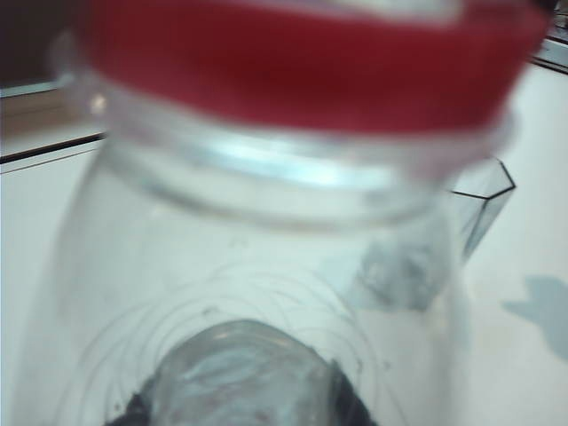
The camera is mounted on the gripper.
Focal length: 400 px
| front-most of pixel x=531, y=247, pixel x=36, y=309 | Pixel x=36, y=309 |
| pixel x=457, y=185 vs pixel x=61, y=115 nearer | Pixel x=457, y=185 |
| nearer item, pixel x=513, y=267 vs pixel x=42, y=59 | Pixel x=513, y=267 |
| pixel x=540, y=179 depth | 49.1 cm |
| pixel x=531, y=247 → pixel x=61, y=115 length | 50.7 cm |
